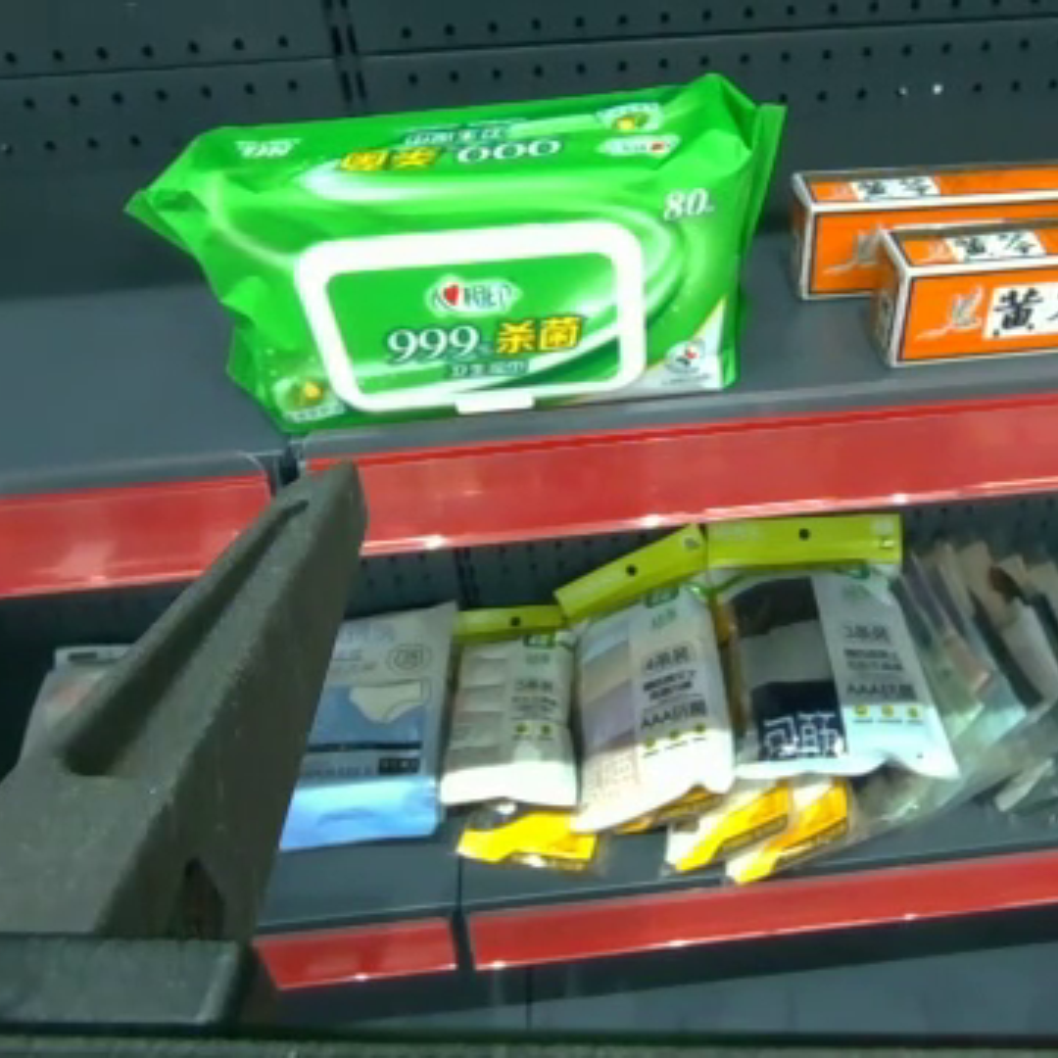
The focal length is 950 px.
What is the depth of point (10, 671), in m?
0.810
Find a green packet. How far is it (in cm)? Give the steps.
Location: (471, 260)
Opposite edges: (212, 287), (753, 228)
Apparent size = sqrt((753 - 212)**2 + (287 - 228)**2) = 544 px
Real size ~ 18.8 cm
Depth = focal length * real size / apparent size = 950 * 18.8 / 544 = 32.8 cm
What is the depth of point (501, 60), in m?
0.556
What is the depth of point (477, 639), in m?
0.821
